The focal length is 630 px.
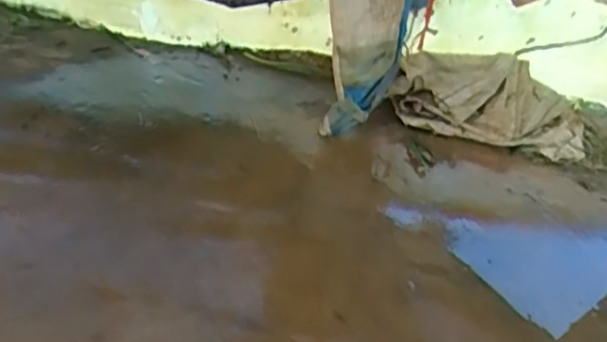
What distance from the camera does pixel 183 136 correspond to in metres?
1.30

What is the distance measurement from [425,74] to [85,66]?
0.72m

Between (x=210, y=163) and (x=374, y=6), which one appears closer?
(x=374, y=6)

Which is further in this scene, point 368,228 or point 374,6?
point 368,228

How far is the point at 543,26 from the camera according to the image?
126.9 cm

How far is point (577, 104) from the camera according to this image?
138.9cm

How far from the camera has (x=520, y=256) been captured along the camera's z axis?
122.6 centimetres

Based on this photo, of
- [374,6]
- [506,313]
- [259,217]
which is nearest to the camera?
[506,313]

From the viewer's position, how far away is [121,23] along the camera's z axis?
1371 millimetres

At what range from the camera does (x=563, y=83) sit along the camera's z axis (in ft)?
4.46

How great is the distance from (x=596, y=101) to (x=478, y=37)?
33.2cm

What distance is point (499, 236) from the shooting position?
1.23 metres

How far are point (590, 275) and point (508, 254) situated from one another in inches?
6.02

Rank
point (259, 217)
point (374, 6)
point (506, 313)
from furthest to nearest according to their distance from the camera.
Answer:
1. point (259, 217)
2. point (374, 6)
3. point (506, 313)

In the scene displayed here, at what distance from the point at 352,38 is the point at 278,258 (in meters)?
0.47

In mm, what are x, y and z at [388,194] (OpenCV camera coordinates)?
(167, 47, 1231)

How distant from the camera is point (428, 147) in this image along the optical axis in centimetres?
124.4

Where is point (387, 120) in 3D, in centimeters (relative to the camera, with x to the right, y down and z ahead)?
(16.9, -10.1, 126.4)

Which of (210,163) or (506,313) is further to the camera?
(210,163)

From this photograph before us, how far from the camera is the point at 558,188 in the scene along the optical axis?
122.5 centimetres

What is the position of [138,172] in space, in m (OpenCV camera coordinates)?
(-0.357, 0.003, 1.362)

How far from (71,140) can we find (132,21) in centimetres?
30.0

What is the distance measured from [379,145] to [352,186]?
9.9cm
